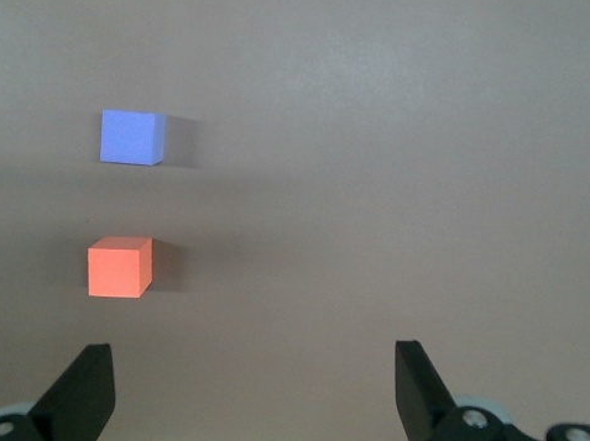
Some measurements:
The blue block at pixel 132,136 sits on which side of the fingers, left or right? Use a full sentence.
To bring the tool in line with the blue block at pixel 132,136, nudge it left.
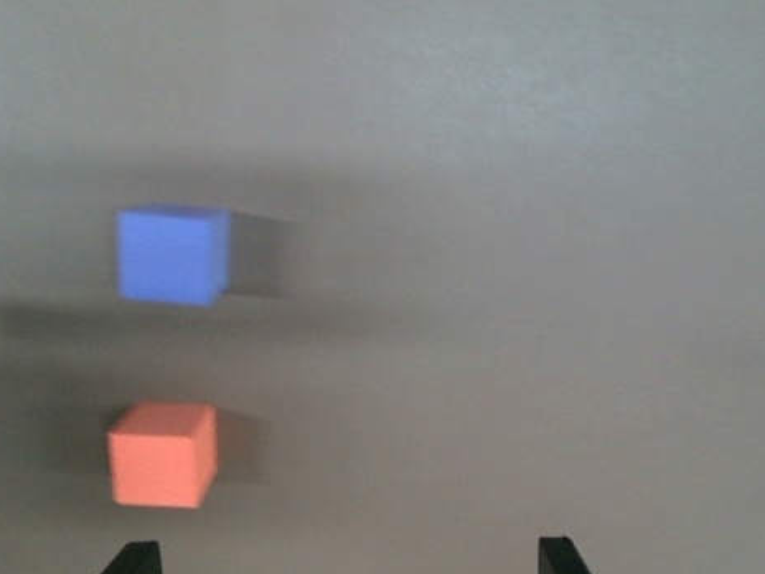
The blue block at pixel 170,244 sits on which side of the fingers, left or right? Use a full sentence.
To bring the tool in line with the blue block at pixel 170,244, nudge it left.
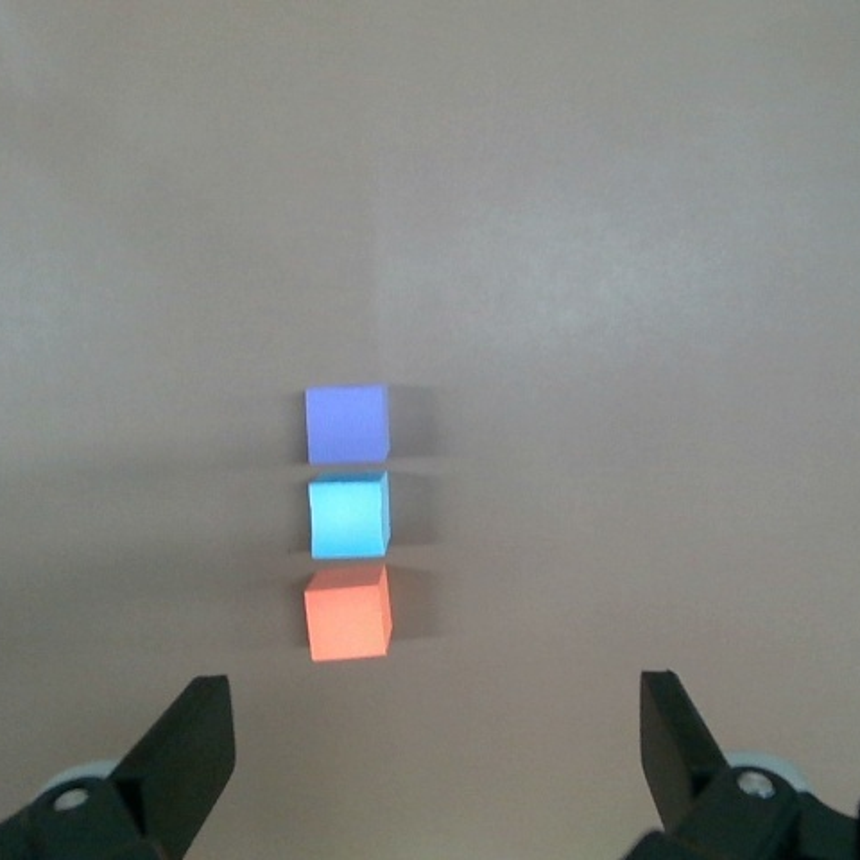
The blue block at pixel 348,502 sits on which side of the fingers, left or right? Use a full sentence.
To bring the tool in line with the blue block at pixel 348,502, nudge it left.
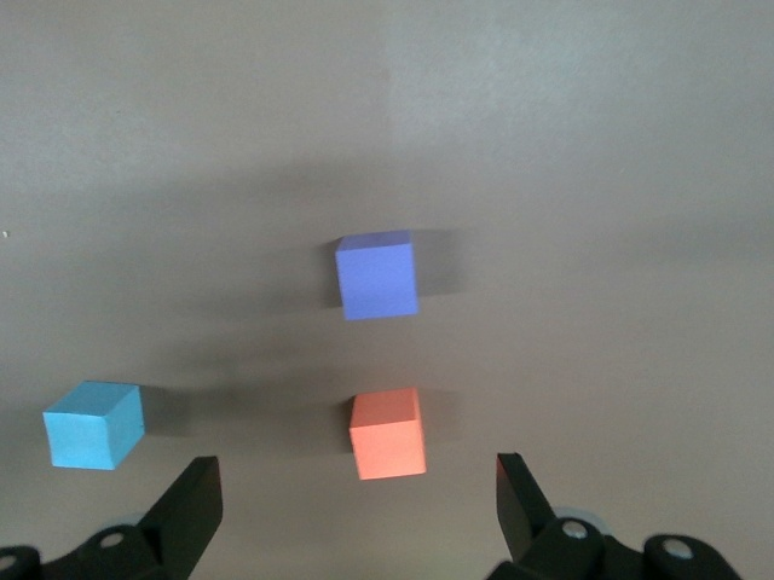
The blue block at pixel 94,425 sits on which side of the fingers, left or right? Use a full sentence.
To bring the tool in line with the blue block at pixel 94,425, nudge it left.
